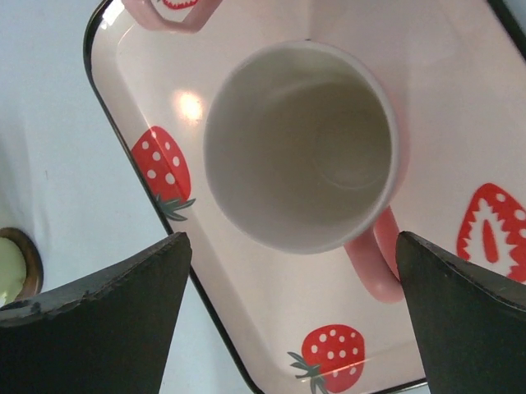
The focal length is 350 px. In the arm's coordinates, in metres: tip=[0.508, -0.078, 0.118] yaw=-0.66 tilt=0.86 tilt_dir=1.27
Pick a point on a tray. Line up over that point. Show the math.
Tray: pixel (505, 197)
Going straight down, the gripper lands at: (347, 211)
Gap right in the picture ≈ 0.091 m
Gap up in the picture ≈ 0.013 m
Picture right, in the arm's axes = (cos(yaw), sin(yaw)) = (cos(-0.66), sin(-0.66)) = (0.790, -0.613)
Picture up, in the arm's axes = (-sin(yaw), cos(yaw)) = (0.613, 0.790)
Move = gap right × picture right + gap up × picture up = 0.091 × (0.790, -0.613) + 0.013 × (0.613, 0.790) = (0.080, -0.046) m
Target = tip + move = (0.508, -0.078) + (0.080, -0.046) = (0.588, -0.124) m
Length of the move = √(0.080² + (-0.046)²) = 0.092 m
Lined up already (within 0.02 m)? 0.092 ≥ 0.02, so no
